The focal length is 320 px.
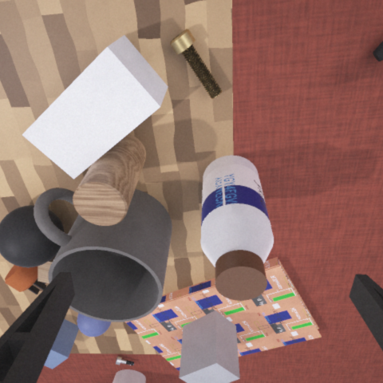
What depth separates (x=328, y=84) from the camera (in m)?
0.230

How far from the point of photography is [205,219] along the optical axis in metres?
0.215

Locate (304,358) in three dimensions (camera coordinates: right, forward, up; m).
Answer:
(0.154, 0.434, -0.228)

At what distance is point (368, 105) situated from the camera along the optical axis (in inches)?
9.33

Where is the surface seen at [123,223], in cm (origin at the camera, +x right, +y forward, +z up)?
(-5.4, 24.8, -2.6)

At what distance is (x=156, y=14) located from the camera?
20.9 cm

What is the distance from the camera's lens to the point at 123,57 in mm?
192

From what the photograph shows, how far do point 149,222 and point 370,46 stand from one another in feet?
0.674

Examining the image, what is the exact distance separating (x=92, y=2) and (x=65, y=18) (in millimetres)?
22

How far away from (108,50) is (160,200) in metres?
0.146

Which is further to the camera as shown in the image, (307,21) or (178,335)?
(178,335)

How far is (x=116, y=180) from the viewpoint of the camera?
20.5 cm

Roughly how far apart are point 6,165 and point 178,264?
0.635 ft

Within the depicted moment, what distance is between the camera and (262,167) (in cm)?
27.0

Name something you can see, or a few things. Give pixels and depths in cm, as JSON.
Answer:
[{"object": "cylinder", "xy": [111, 183], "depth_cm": 19.9}, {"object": "block", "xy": [98, 109], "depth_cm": 20.1}, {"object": "bottle", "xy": [235, 228], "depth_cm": 19.5}, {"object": "bolt", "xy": [195, 61], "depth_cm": 21.4}, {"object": "ball", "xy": [26, 239], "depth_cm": 26.3}, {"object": "mug", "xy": [110, 272], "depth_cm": 31.4}]

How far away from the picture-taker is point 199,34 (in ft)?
0.704
